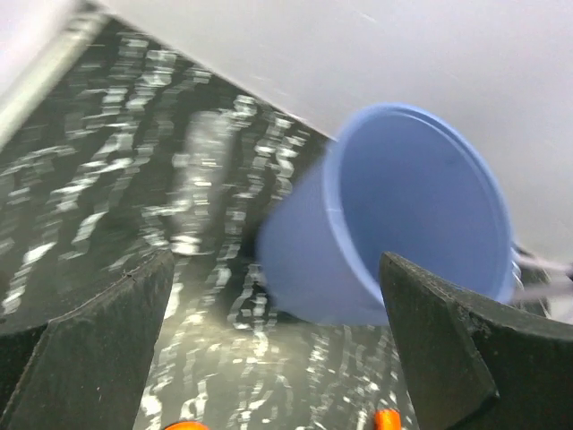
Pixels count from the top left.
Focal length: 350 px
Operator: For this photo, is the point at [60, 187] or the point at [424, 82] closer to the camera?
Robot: point at [60, 187]
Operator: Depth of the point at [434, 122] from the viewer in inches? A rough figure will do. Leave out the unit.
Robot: 16
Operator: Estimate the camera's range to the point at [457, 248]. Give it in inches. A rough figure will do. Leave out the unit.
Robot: 17
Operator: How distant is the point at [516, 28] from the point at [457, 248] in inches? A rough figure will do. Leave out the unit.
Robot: 12
